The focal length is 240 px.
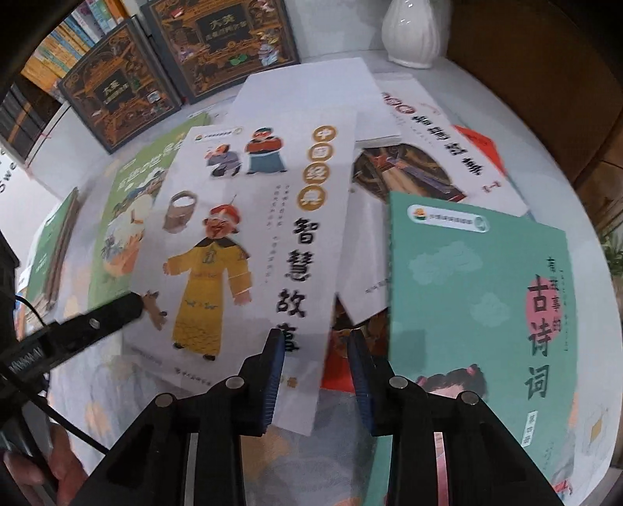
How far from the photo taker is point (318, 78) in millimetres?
226

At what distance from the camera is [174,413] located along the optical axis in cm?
5.7

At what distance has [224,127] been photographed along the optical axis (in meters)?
0.191

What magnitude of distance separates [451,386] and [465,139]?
0.202 meters

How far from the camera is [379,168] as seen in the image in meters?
0.158

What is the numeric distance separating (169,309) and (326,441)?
0.468 feet

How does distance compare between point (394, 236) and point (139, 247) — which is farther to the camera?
point (139, 247)

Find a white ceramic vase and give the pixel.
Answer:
(413, 31)

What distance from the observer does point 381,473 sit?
101mm

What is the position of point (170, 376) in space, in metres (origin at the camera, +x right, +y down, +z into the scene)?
(-0.110, 0.078, 0.148)

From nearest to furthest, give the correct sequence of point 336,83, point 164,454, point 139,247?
point 164,454 < point 139,247 < point 336,83

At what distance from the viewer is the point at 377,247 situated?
0.460 feet

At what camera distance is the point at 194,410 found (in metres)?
0.062

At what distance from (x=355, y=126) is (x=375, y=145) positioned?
27mm

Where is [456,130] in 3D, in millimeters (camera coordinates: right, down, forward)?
(134, -136, 166)

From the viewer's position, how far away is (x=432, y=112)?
179mm

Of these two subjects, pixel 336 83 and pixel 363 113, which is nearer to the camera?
pixel 363 113

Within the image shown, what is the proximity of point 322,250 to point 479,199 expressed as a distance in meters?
0.122
